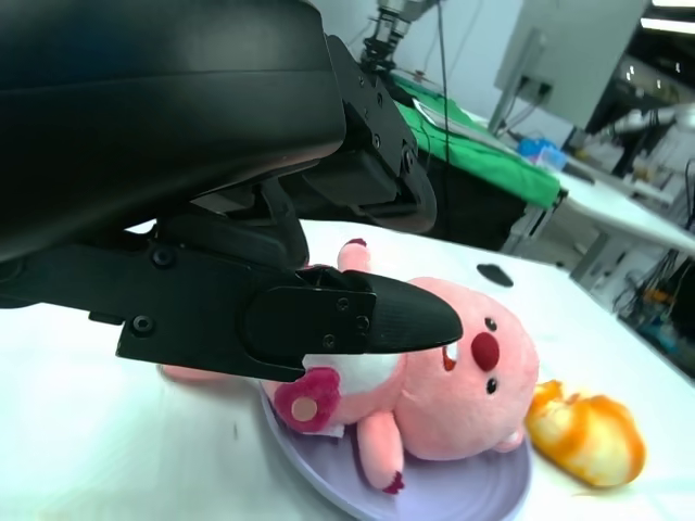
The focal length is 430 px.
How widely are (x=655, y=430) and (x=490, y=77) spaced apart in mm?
2028

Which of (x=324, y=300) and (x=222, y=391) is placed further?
(x=222, y=391)

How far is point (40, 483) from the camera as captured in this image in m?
0.200

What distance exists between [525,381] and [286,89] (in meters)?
0.255

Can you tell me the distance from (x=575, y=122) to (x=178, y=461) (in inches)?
57.15

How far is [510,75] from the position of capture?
4.921ft

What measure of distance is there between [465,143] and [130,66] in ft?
3.088

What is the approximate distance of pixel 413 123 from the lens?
929 millimetres

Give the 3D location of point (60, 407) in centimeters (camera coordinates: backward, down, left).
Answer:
(-23.5, 8.1, 16.2)

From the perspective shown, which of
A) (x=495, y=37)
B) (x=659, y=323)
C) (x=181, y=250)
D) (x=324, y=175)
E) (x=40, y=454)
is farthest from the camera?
(x=495, y=37)

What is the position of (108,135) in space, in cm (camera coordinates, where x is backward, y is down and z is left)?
(-5.6, -1.6, 3.2)

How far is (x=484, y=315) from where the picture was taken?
275mm

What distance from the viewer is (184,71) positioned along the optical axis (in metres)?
0.060

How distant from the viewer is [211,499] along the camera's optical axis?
22.3cm

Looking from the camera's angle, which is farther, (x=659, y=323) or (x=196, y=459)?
(x=659, y=323)

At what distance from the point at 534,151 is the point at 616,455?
118.6cm

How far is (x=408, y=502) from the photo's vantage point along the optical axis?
0.258 metres

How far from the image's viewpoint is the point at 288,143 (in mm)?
76

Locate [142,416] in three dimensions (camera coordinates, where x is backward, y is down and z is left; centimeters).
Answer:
(-24.9, 9.1, 12.3)

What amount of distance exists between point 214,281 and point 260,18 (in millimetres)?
47

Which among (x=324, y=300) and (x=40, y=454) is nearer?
(x=324, y=300)

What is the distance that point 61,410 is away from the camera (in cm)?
23.3

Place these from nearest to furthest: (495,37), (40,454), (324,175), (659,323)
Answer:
(324,175) < (40,454) < (659,323) < (495,37)
